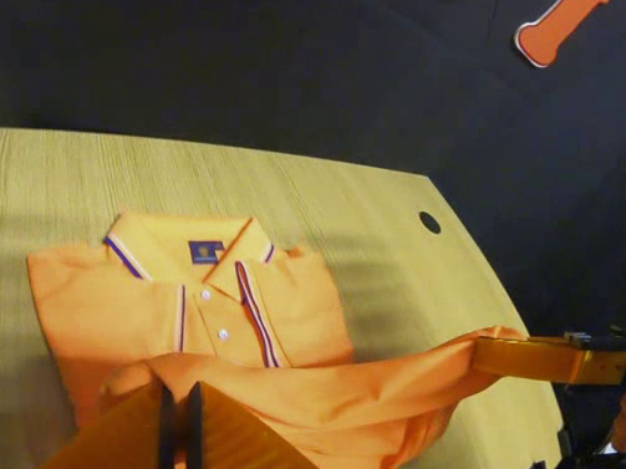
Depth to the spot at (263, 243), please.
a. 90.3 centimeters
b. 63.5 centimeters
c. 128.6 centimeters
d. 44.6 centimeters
d.
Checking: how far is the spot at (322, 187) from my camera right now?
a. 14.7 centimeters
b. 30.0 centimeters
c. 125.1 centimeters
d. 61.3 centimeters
d.
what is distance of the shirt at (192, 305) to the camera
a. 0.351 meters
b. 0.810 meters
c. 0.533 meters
a.
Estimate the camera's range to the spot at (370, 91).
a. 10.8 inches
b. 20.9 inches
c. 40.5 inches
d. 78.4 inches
b.
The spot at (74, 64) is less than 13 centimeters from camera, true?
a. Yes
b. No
b.
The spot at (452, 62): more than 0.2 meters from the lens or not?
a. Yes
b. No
a.
